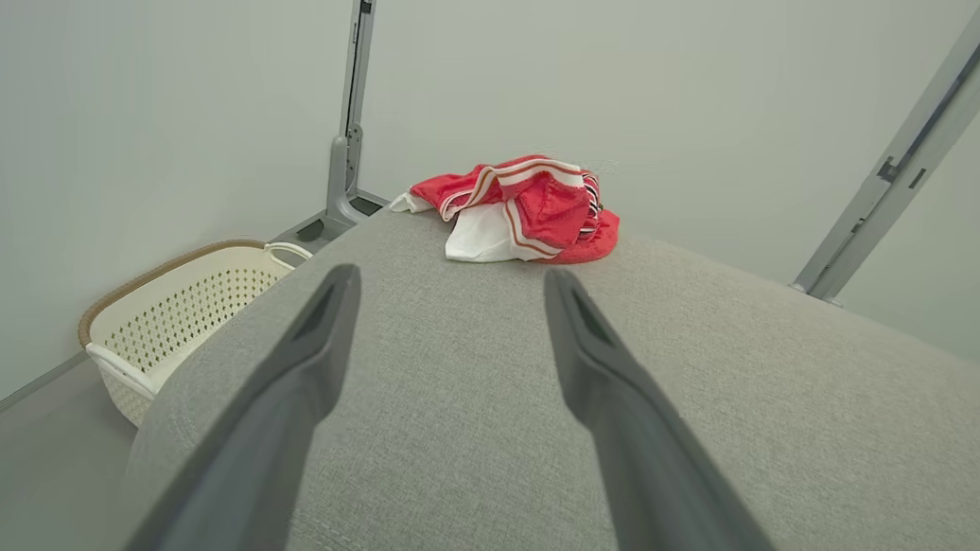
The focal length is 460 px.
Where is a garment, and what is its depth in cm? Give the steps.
Pixel: (523, 201)
Endpoints: (504, 260), (505, 163)
Apparent size = √((505 − 504)² + (260 − 163)²) = 97 px
True size ≈ 9.2 cm
Distance from the camera = focal length × true size / apparent size = 460 × 9.2 / 97 = 43.6 cm
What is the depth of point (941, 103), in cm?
67.1
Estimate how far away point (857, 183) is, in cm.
75.5
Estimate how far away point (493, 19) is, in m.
0.874
